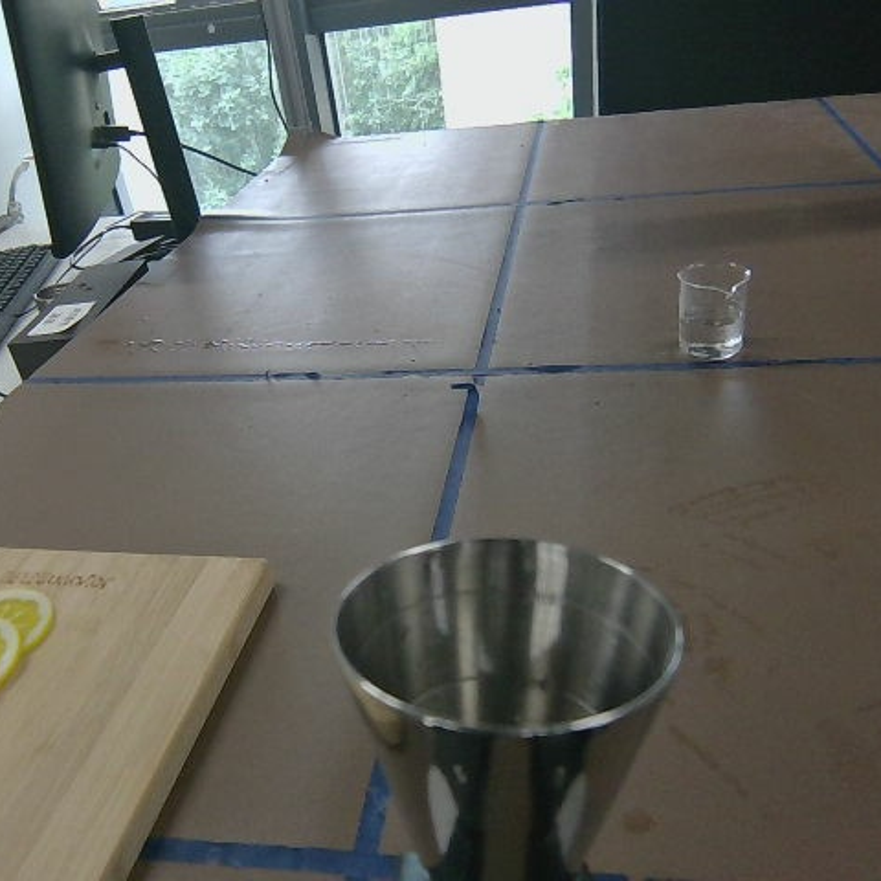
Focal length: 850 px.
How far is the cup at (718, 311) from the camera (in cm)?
58.8
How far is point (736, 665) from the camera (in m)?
0.390
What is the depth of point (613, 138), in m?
1.171
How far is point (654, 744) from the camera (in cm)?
35.9
